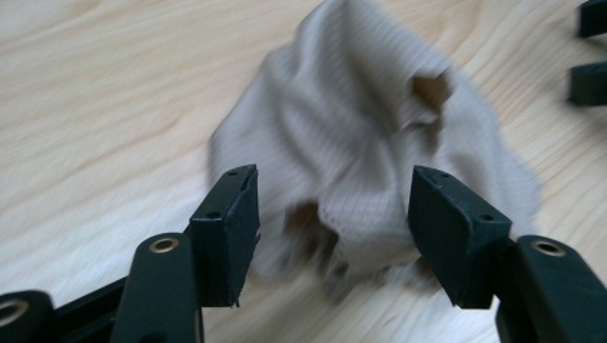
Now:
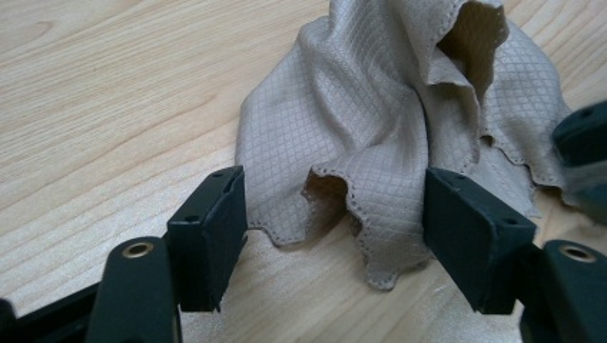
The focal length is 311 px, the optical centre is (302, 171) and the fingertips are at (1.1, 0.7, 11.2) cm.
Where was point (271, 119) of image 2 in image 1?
[242, 149]
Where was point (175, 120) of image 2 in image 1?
[133, 148]
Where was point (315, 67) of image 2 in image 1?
[284, 101]
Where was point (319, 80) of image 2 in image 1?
[289, 114]
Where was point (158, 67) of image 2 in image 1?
[113, 88]
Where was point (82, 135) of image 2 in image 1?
[31, 159]
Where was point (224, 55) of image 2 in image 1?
[184, 77]
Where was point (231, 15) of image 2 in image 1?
[192, 32]
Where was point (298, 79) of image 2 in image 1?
[263, 109]
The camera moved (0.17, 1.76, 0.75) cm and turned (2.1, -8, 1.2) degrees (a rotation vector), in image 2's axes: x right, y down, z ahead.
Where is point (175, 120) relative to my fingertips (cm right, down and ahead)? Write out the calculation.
Same point in image 1: (133, 148)
Lens distortion: small
Without the rotation = (133, 148) rotated by (-2.1, 8, -1.2) degrees = (186, 163)
Shift in y = 163 - 120 = 43 px
Pixels from centre = 163 - 171 = -8 px
Depth = (focal length * move down - pixels from centre * move ahead) / shift = (311 * 1.76 - (-8) * 0.75) / 43 = (547.36 - (-6)) / 43 = 553.36 / 43 = 12.9 cm
Right of the camera = (x - centre x) * depth / focal length = (175 - 302) * 12.9 / 311 = -5.3 cm
Down from the camera = (y - centre y) * depth / focal length = (120 - 171) * 12.9 / 311 = -2.1 cm
Offset = (right, down, depth) - fingertips = (-5.3, -2.1, 12.9) - (1.1, 0.7, 11.2) = (-6.4, -2.8, 1.7) cm
Between the fingers? no
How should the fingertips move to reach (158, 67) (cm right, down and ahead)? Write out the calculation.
Same point in image 1: (113, 88)
Lens distortion: small
Without the rotation = (113, 88) rotated by (-2.1, 8, -1.2) degrees = (168, 109)
Shift in y = 109 - 67 = 42 px
Pixels from centre = 109 - 171 = -62 px
Depth = (focal length * move down - pixels from centre * move ahead) / shift = (311 * 1.76 - (-62) * 0.75) / 42 = (547.36 - (-46.5)) / 42 = 593.86 / 42 = 14.1 cm
Right of the camera = (x - centre x) * depth / focal length = (158 - 302) * 14.1 / 311 = -6.5 cm
Down from the camera = (y - centre y) * depth / focal length = (67 - 171) * 14.1 / 311 = -4.7 cm
Offset = (right, down, depth) - fingertips = (-6.5, -4.7, 14.1) - (1.1, 0.7, 11.2) = (-7.6, -5.4, 2.9) cm
Between the fingers? no
